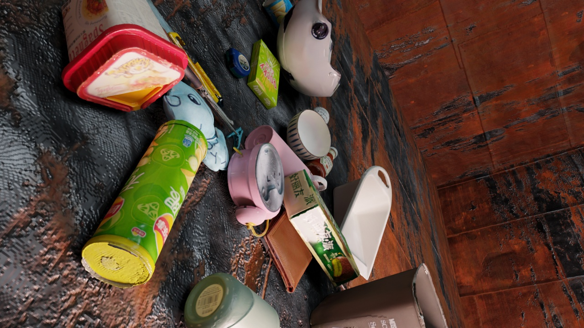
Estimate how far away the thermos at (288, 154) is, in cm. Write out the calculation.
Opposite edges: (250, 133), (327, 185)
Actual size across the view ~ 18.6 cm
Apparent size = sqrt((327 - 250)**2 + (185 - 133)**2) = 93 px
Focal length ~ 420 px
Depth = focal length * actual size / apparent size = 420 * 18.6 / 93 = 84.0 cm
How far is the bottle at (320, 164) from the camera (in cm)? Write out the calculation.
Opposite edges: (308, 168), (337, 151)
Actual size across the view ~ 8.6 cm
Apparent size = sqrt((337 - 308)**2 + (168 - 151)**2) = 34 px
Depth = focal length * actual size / apparent size = 420 * 8.6 / 34 = 106.2 cm
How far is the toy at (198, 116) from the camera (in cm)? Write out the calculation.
Opposite edges: (168, 91), (228, 164)
Actual size across the view ~ 14.4 cm
Apparent size = sqrt((228 - 168)**2 + (164 - 91)**2) = 94 px
Depth = focal length * actual size / apparent size = 420 * 14.4 / 94 = 64.3 cm
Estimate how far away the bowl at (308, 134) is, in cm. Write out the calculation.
Opposite edges: (308, 109), (308, 160)
Actual size across the view ~ 11.8 cm
Apparent size = 160 - 109 = 51 px
Depth = focal length * actual size / apparent size = 420 * 11.8 / 51 = 97.2 cm
